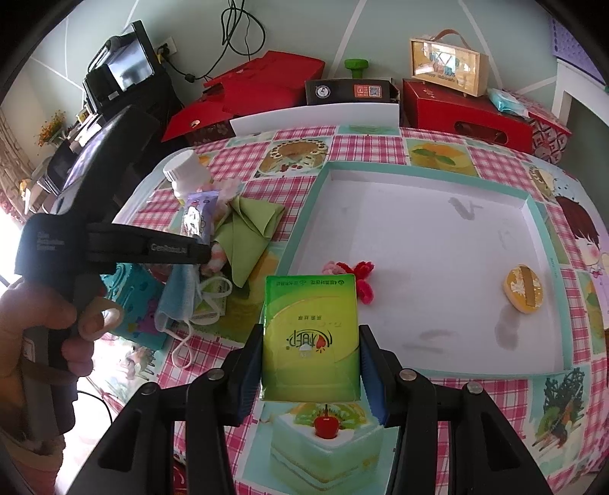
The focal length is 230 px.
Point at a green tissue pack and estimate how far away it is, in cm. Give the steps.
Location: (310, 339)
Edges: (263, 341), (358, 338)
Span in the image = sqrt((358 - 263)^2 + (341 - 338)^2) = 95 px
Physical span: about 4.3 cm
Distance = focal length * physical span / span in the image = 230 * 4.3 / 95 = 10.4 cm
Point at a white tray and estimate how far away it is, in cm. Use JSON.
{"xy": [419, 236], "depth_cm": 22.4}
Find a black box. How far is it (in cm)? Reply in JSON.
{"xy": [350, 91], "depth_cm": 37.7}
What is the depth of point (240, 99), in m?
0.43
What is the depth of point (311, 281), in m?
0.11
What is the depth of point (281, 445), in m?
0.15
